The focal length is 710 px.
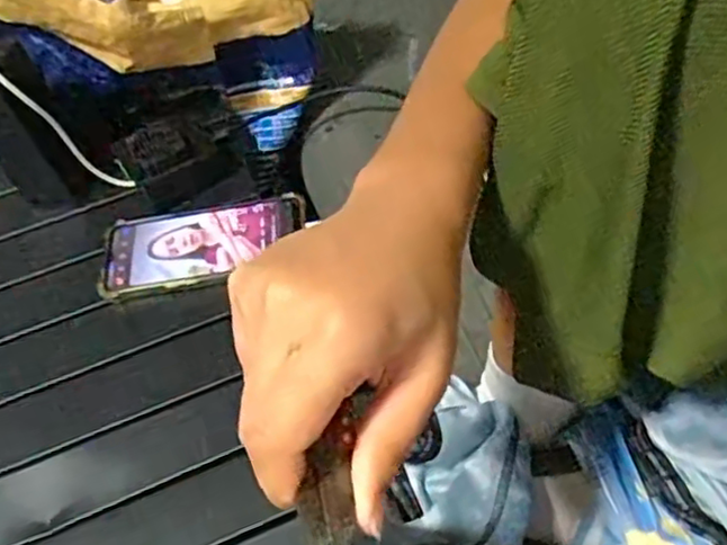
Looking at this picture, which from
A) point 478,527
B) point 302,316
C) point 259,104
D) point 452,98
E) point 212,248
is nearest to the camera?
point 302,316

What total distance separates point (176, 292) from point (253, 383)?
37.6 cm

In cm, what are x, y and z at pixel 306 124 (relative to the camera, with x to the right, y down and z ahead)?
(-5.7, -15.1, 76.4)

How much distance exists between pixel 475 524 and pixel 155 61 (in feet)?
1.630

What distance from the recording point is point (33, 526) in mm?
483

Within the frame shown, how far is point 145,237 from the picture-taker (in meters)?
0.617

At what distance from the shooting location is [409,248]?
240mm

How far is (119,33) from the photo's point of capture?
631 mm

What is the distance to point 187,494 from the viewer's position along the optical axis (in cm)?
47.8

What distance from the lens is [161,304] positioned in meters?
0.585

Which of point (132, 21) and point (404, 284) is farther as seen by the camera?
point (132, 21)

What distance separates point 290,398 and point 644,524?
0.309m

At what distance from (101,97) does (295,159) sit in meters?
0.191

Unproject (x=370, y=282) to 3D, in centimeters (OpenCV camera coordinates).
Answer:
(0.3, 0.3, 22.5)

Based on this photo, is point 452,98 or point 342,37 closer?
point 452,98

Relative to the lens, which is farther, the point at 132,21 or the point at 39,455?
the point at 132,21

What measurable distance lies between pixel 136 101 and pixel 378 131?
0.232m

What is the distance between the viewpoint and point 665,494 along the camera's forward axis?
0.428 m

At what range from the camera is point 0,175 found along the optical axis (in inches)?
28.50

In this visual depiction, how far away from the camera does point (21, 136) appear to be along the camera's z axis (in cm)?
68.5

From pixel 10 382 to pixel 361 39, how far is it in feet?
1.692

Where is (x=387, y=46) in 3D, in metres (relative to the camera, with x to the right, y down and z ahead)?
(0.030, -0.256, 0.841)

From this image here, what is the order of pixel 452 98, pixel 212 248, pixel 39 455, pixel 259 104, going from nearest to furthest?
pixel 452 98 → pixel 39 455 → pixel 212 248 → pixel 259 104
